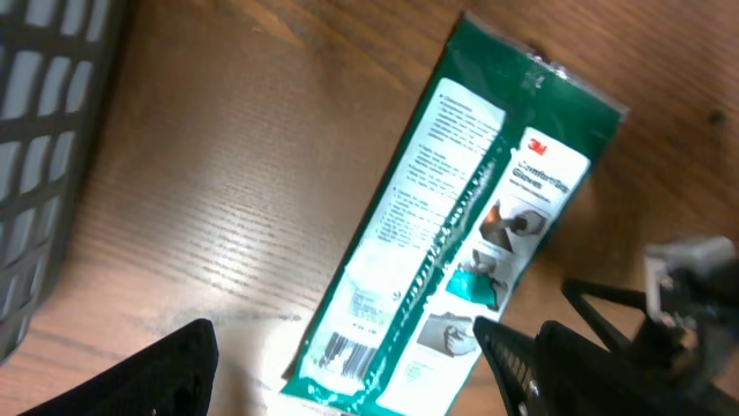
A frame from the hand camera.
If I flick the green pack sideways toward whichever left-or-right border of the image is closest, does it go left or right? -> right
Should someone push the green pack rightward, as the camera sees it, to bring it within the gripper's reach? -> no
